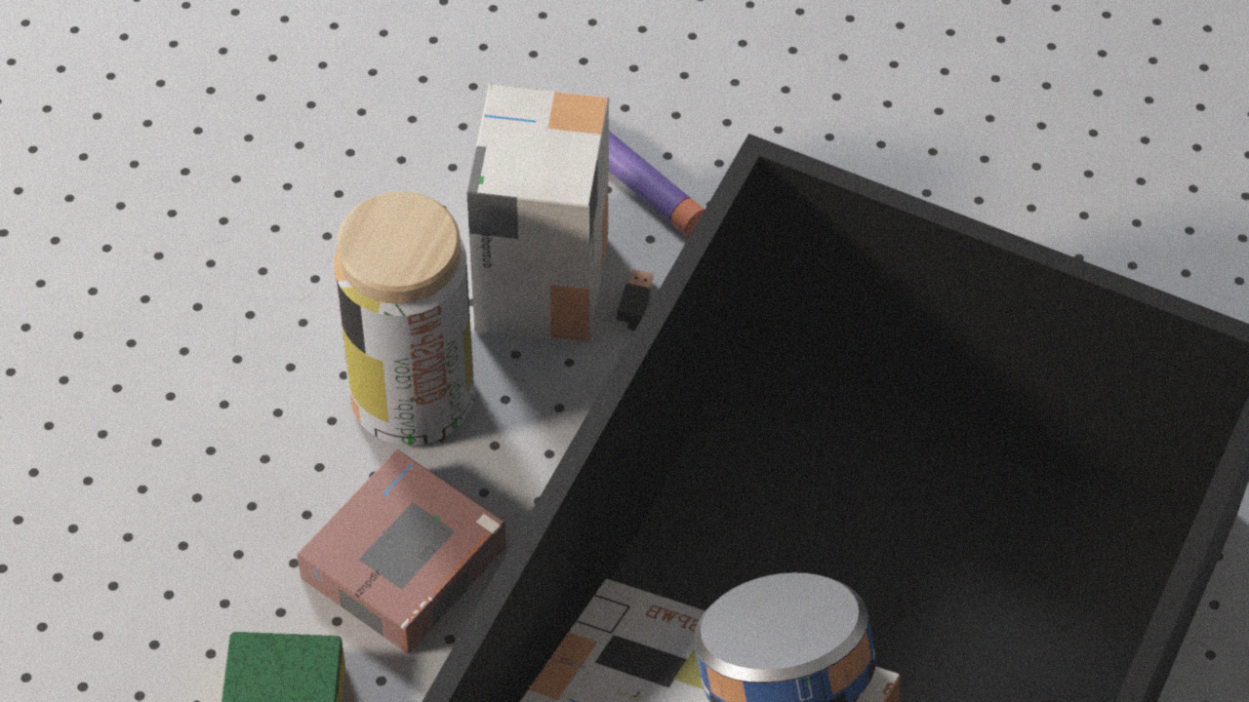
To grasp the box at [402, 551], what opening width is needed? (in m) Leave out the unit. 0.09
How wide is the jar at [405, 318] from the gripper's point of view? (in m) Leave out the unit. 0.07
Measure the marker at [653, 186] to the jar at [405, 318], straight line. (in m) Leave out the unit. 0.24
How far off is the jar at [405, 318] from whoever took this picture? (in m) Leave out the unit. 1.60
